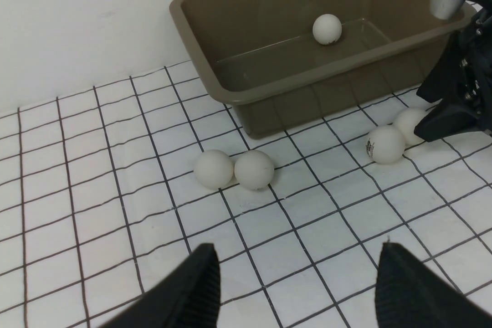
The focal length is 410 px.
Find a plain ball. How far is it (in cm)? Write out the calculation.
Location: (253, 166)
Edges: (236, 179), (272, 161)
Span in pixels = sqrt((272 - 236)^2 + (179 - 161)^2) = 40 px
True span: about 4.0 cm
Depth = focal length * true span / span in pixels = 410 * 4.0 / 40 = 41.0 cm
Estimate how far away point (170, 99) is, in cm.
53.3
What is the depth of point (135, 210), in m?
0.421
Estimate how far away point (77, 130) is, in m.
0.503
